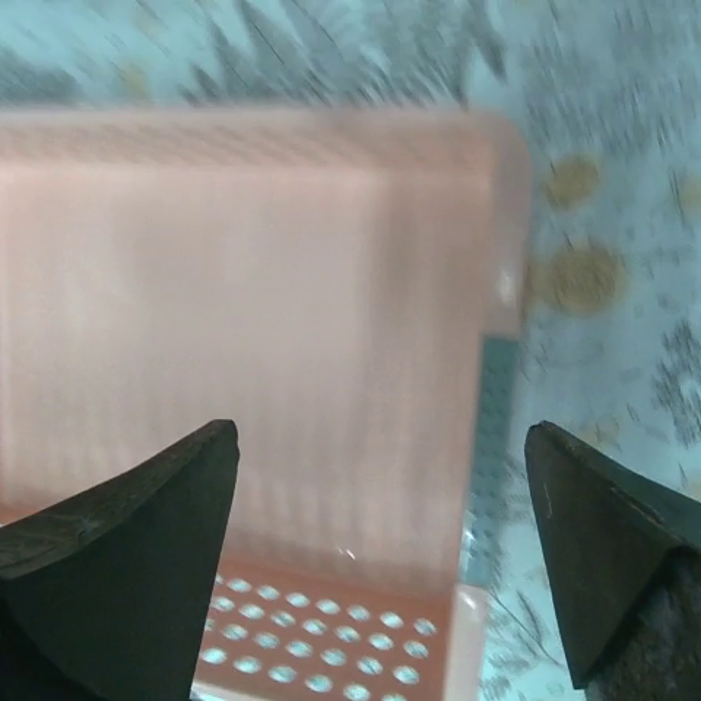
distance from camera to the pink perforated plastic basket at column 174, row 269	306 mm
the pink perforated plastic basket lateral displacement from the fingertips	101 mm to the left
